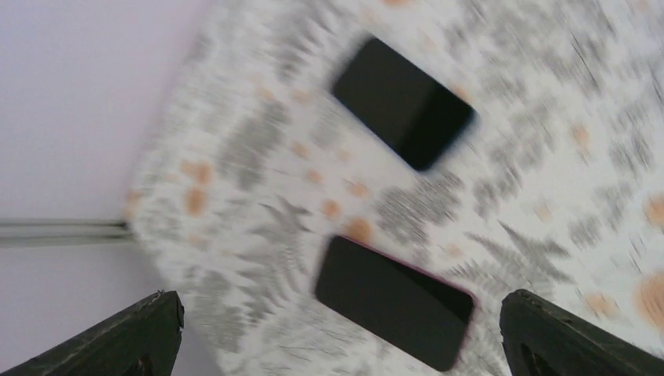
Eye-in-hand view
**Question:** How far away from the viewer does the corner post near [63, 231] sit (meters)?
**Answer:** Approx. 0.519 m.

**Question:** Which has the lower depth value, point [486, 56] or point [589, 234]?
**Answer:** Point [589, 234].

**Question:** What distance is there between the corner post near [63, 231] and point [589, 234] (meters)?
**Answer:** Approx. 0.662 m.

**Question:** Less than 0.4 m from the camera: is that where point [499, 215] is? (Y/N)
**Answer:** Y.

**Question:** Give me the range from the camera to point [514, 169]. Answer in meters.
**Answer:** Approx. 0.266 m.

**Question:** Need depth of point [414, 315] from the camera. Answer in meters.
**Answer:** Approx. 0.295 m.

